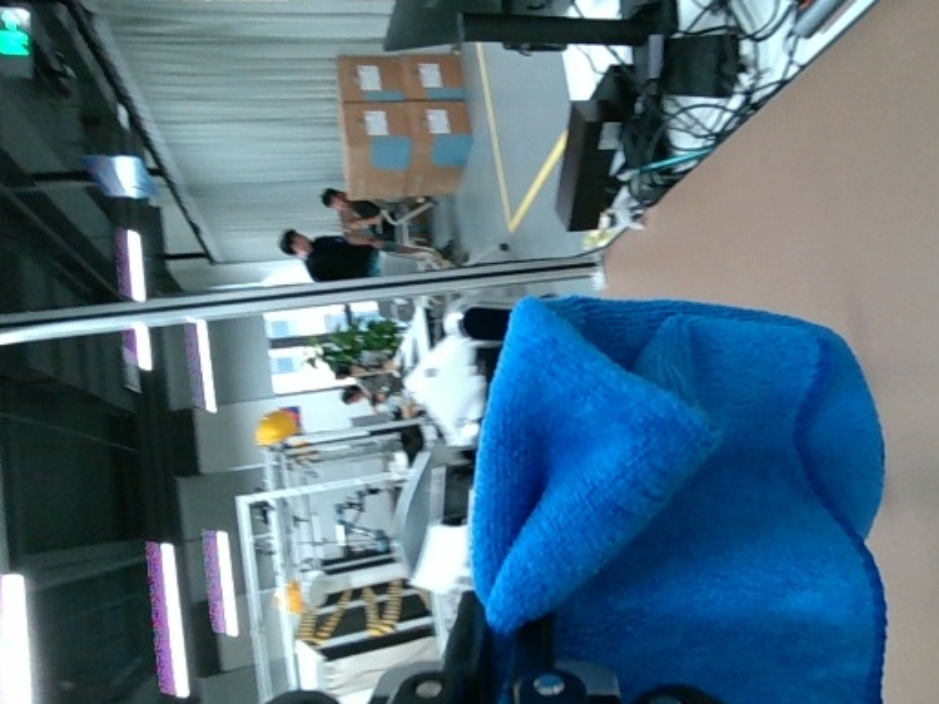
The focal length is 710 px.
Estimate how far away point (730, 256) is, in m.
1.023
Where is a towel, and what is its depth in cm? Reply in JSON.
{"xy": [695, 517], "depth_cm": 15.6}
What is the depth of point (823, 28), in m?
0.792
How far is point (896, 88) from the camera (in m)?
0.701
